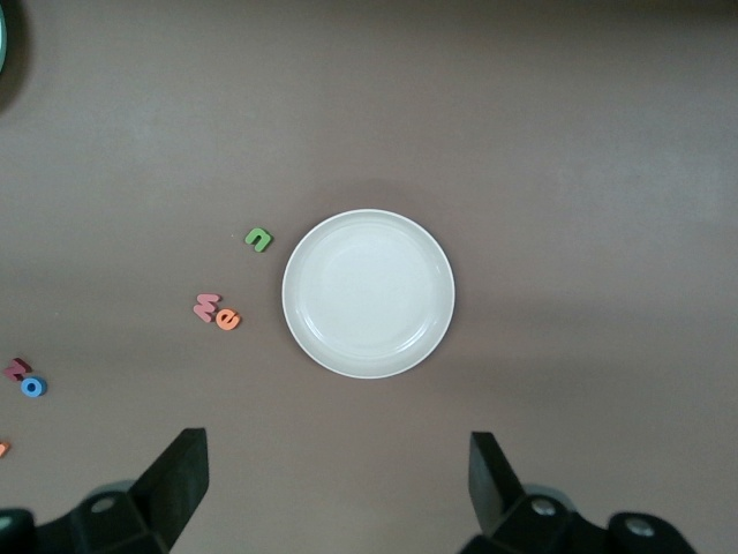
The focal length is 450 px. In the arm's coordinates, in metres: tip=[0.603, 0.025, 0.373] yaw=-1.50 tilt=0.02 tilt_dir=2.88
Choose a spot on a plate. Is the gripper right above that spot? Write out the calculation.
Plate: at (367, 283)
Going straight down, the gripper lands at: (361, 288)
Error right in the image ≈ 0.007 m
Error up in the image ≈ 0.006 m
Image right, in the arm's axes = (cos(yaw), sin(yaw)) = (cos(-1.50), sin(-1.50)) = (0.071, -0.997)
Image up, in the arm's axes = (-sin(yaw), cos(yaw)) = (0.997, 0.071)
Move = error right × image right + error up × image up = 0.007 × (0.071, -0.997) + 0.006 × (0.997, 0.071) = (0.006, -0.007) m
Target = tip + move = (0.603, 0.025) + (0.006, -0.007) = (0.609, 0.018) m
Length of the move = √(0.006² + (-0.007)²) = 0.009 m
Lined up (within 0.02 m)? 0.009 < 0.02, so yes
